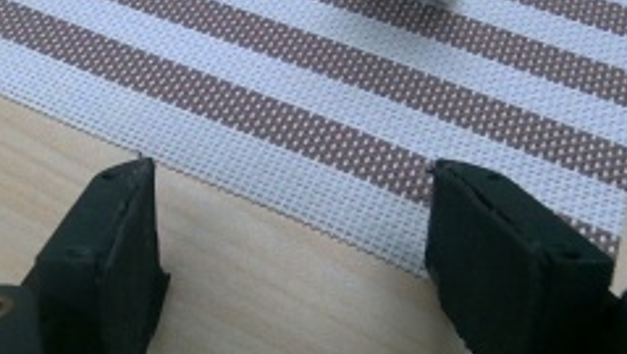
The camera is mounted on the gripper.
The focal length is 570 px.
Taking depth into account, the point at (163,135) and the point at (468,148) are 3 in apart.
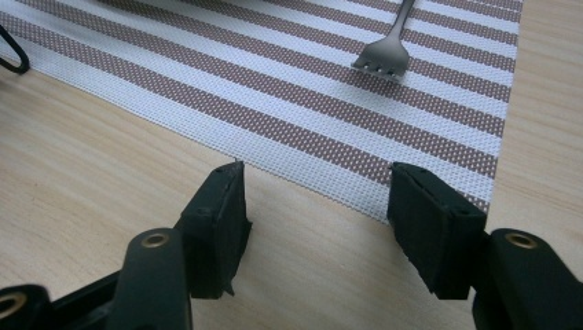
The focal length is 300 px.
Taking depth into account, the fork at pixel (387,52) and the point at (579,127) are 4 in apart.
